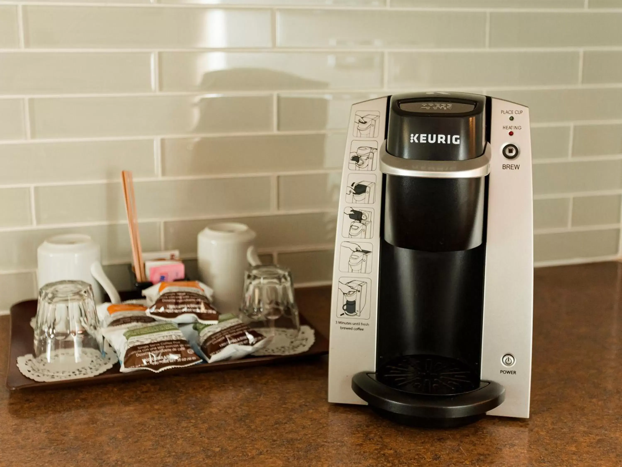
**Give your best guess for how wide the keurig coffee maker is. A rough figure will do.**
For the keurig coffee maker, the width is 17 centimetres.

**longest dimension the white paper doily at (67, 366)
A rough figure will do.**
Along its longest axis, the white paper doily at (67, 366) measures 9 centimetres.

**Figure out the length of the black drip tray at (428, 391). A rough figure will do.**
In the real world, the longest dimension of the black drip tray at (428, 391) is about 13 centimetres.

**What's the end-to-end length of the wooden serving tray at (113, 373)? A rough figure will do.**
Tip to tip, the wooden serving tray at (113, 373) measures about 30 centimetres.

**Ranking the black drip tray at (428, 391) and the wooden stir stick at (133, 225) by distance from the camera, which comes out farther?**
Measured from the camera, the farther of the black drip tray at (428, 391) and the wooden stir stick at (133, 225) is the wooden stir stick.

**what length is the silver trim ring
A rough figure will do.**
The longest measurement of the silver trim ring is around 9 centimetres.

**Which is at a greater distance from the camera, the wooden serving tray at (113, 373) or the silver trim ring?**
Of the wooden serving tray at (113, 373) and the silver trim ring, the one sitting further away is the wooden serving tray.

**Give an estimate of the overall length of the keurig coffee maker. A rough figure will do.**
At full length, the keurig coffee maker measures close to 28 centimetres.

